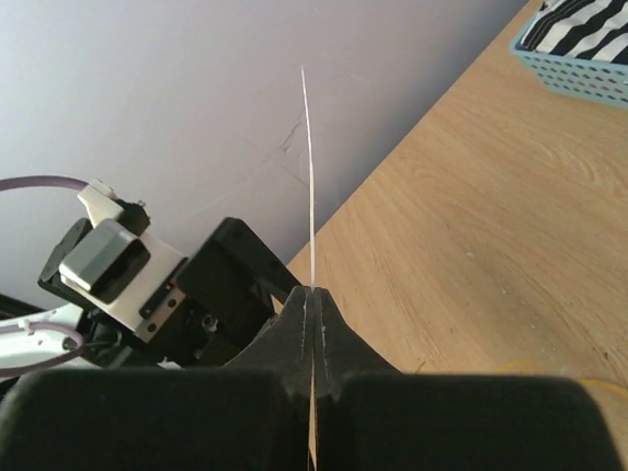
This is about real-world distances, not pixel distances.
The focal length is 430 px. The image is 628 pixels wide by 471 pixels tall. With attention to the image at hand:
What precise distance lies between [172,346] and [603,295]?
361mm

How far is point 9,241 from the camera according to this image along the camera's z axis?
2.340ft

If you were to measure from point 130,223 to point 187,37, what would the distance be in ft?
1.500

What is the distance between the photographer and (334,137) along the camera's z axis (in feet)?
2.510

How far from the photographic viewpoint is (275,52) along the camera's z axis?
66.3cm

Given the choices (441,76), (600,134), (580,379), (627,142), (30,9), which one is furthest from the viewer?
(441,76)

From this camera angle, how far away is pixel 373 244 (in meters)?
0.651

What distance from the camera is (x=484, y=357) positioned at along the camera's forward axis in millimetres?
425

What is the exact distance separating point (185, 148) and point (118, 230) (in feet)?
1.585

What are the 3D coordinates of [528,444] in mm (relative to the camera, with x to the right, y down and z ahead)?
(16, 15, 30)

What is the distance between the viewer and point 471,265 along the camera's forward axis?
493 millimetres

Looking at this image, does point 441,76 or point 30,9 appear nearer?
point 30,9

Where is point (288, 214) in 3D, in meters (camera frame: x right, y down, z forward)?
(-0.048, -0.040, 0.825)

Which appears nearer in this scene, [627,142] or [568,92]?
[627,142]

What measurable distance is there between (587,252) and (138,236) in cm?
39.2

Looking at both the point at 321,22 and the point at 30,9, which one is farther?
the point at 321,22

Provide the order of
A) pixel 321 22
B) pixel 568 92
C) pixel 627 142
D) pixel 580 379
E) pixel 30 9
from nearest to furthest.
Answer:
1. pixel 580 379
2. pixel 627 142
3. pixel 568 92
4. pixel 30 9
5. pixel 321 22

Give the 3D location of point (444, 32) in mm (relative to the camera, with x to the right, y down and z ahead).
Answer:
(217, -338, 714)

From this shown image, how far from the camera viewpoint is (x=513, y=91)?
58.0 centimetres

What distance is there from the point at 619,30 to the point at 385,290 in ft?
1.253

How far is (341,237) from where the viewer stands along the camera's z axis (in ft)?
2.376

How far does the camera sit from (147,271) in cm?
28.4

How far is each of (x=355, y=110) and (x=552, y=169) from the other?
36.6 centimetres
